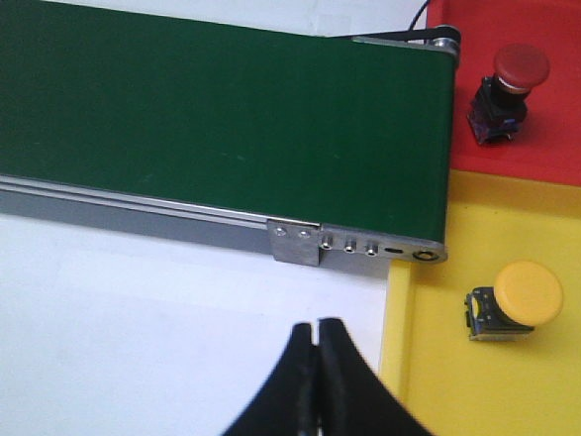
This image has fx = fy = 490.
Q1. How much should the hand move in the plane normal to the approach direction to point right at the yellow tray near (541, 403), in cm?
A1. Aligning the claw with the yellow tray near (541, 403) in the gripper frame takes 14.6 cm right and 15.2 cm down.

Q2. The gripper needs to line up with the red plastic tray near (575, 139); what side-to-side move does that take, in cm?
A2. Probably 21.2 cm right.

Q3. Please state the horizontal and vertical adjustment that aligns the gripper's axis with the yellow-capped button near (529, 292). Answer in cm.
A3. Move the gripper 11.7 cm right and 6.1 cm down.

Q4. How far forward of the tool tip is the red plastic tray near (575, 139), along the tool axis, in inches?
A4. Around 12.2 in forward.

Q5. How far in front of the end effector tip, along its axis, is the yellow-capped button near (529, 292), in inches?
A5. 5.8 in or so.

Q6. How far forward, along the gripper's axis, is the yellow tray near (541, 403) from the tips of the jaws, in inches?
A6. 6.5 in forward.

